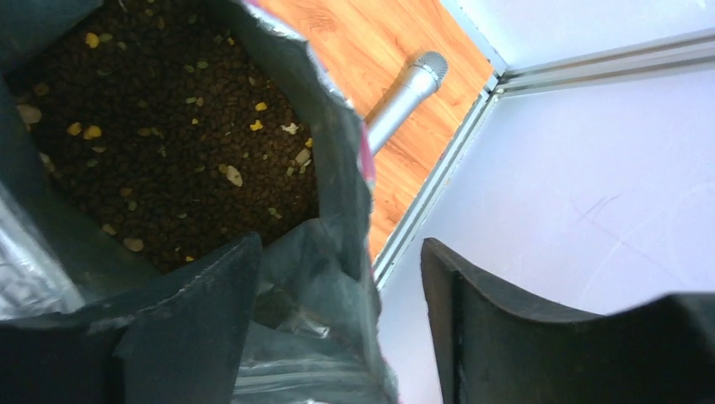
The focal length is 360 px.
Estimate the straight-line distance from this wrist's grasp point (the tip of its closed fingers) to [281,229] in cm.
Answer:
19.0

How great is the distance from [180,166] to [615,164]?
0.438 metres

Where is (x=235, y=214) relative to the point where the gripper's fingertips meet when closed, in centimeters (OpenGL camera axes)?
(-9.5, 0.6, -15.8)

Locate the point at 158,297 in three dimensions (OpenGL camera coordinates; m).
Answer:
(-0.047, -0.024, -0.087)

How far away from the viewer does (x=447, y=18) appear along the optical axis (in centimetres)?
50.3

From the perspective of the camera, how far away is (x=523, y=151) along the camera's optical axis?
1.663 ft

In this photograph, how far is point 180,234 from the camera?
11.36 inches

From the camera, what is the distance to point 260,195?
1.045 ft

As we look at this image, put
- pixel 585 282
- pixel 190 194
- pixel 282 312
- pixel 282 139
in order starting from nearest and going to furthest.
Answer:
pixel 282 312 < pixel 190 194 < pixel 282 139 < pixel 585 282

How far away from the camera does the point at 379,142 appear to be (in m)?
0.444

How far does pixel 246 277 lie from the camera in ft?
0.425

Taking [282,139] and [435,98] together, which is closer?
[282,139]

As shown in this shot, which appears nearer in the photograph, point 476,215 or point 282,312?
point 282,312

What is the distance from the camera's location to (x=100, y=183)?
0.852 ft

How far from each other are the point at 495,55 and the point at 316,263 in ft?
1.650

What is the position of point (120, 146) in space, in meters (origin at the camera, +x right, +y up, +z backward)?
(-0.170, 0.039, -0.261)

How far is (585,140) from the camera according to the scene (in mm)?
439

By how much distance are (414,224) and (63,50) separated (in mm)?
460

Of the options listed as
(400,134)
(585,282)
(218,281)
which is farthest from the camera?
(400,134)

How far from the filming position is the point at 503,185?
0.501 m

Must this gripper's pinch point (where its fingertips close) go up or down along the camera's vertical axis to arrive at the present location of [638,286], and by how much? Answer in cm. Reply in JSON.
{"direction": "down", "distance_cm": 5.9}

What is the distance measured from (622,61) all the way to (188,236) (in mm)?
518

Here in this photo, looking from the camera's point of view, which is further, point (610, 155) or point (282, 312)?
point (610, 155)

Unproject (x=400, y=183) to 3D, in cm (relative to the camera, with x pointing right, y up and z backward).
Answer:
(6.5, 2.3, -50.9)

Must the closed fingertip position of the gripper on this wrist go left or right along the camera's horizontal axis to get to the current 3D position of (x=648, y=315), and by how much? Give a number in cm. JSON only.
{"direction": "right", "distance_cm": 3.6}

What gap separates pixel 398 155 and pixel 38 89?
37.8cm
